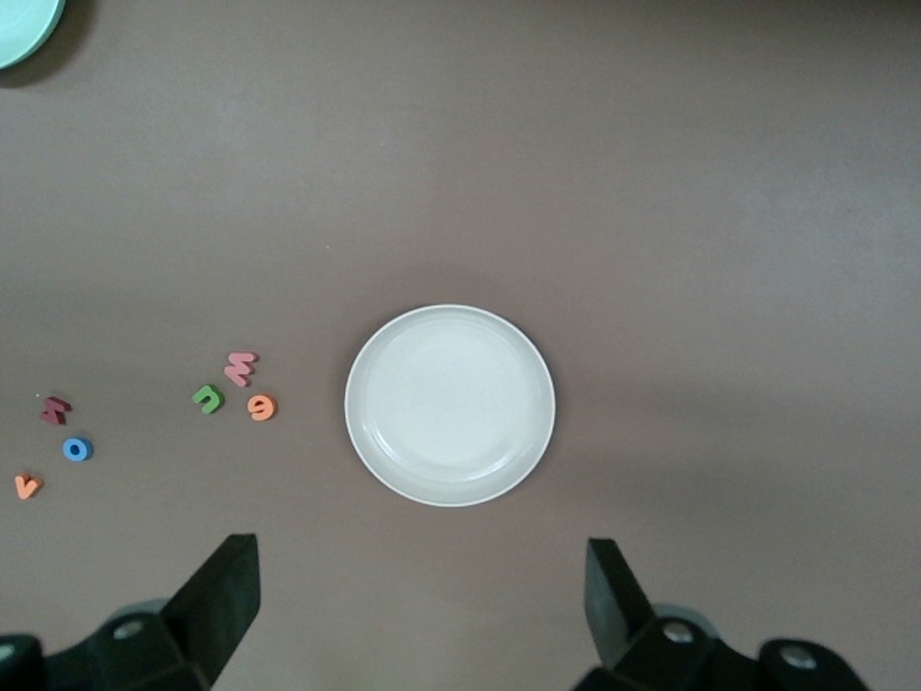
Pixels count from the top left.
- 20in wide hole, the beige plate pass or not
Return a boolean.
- true
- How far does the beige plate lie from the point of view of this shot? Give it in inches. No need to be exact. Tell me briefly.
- The beige plate has a depth from the camera of 22in.
